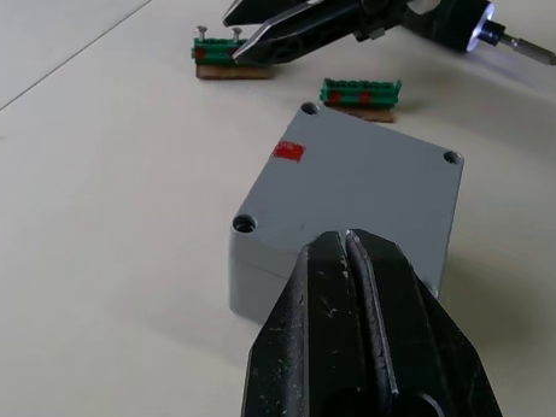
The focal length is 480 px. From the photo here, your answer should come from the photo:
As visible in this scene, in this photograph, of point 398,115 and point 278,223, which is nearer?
point 278,223

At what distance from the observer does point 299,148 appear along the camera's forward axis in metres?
0.182

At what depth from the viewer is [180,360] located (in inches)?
6.88

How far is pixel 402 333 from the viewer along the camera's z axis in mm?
62

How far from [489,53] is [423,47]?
0.053 metres

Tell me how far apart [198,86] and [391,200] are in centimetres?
15.3

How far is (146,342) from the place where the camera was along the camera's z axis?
0.177m

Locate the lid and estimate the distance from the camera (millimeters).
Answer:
(363, 182), 174 millimeters

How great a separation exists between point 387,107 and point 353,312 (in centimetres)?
23.5

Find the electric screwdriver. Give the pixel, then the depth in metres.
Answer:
[458,19], 0.318 metres

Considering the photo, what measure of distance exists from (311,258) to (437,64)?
0.956 feet

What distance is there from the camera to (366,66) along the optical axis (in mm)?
309

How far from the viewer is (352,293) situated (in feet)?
0.231

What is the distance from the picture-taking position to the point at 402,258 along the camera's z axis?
0.076m

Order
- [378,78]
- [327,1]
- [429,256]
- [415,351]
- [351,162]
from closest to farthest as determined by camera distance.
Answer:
1. [415,351]
2. [429,256]
3. [351,162]
4. [327,1]
5. [378,78]

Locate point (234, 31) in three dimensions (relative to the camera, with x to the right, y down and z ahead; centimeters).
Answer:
(-2.8, -11.5, 31.1)

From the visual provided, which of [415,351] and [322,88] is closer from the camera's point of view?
[415,351]

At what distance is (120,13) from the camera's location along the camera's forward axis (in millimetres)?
314

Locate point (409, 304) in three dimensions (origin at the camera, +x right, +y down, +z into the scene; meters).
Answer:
(0.019, 0.014, 0.067)
